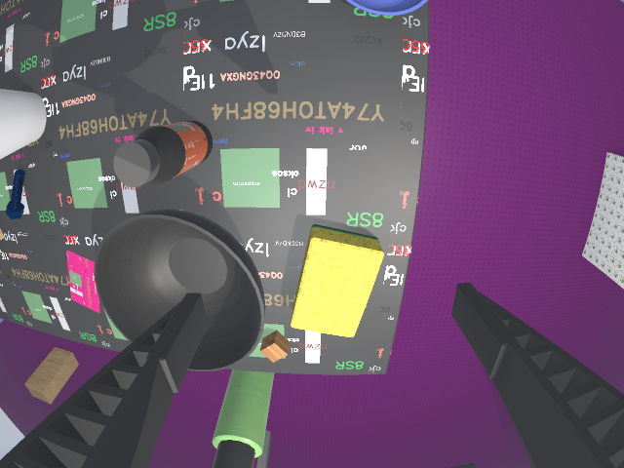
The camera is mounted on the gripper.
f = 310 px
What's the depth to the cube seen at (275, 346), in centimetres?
The camera is 34 centimetres from the cube seen at (275, 346).
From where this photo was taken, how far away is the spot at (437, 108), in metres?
I'd say 1.05 metres.
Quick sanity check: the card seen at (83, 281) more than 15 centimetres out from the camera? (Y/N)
Y
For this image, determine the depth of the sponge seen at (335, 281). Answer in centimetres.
Somewhere near 29 centimetres.
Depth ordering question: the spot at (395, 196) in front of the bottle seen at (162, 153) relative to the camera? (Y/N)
N
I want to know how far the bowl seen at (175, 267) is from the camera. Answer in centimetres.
I'd say 32 centimetres.
